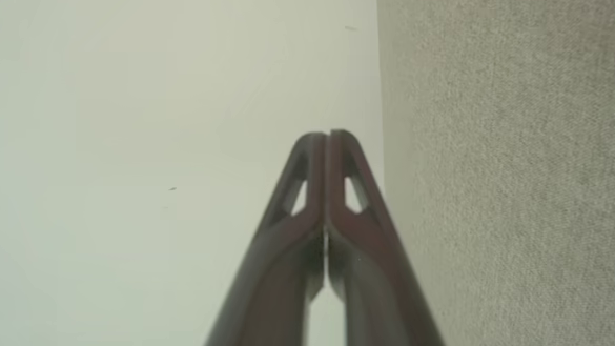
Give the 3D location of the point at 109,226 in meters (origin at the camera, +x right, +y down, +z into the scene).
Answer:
(-0.239, 0.064, 0.646)

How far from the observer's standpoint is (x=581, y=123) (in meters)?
0.140

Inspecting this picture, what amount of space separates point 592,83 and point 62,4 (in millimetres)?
528

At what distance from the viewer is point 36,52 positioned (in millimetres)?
542

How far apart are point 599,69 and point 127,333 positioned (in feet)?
2.343

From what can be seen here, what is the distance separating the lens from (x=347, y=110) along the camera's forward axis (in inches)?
23.73

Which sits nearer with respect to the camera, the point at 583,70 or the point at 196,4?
the point at 583,70

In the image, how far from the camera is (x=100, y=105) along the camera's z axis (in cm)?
57.5

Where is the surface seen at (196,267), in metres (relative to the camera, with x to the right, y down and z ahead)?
(-0.144, 0.122, 0.690)

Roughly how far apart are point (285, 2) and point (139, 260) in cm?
37.1

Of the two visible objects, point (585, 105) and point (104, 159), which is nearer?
point (585, 105)

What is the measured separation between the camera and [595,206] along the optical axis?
0.141 meters

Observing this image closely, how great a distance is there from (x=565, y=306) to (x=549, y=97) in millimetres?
69

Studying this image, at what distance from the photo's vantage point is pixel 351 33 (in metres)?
0.559

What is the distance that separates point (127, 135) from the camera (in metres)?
0.594

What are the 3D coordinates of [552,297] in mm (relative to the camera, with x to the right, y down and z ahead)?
(84, 43, 173)

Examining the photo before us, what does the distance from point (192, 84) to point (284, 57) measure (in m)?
0.105

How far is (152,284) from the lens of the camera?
691 millimetres

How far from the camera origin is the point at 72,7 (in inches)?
20.62

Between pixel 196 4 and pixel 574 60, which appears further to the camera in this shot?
pixel 196 4

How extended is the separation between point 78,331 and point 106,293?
0.227 ft
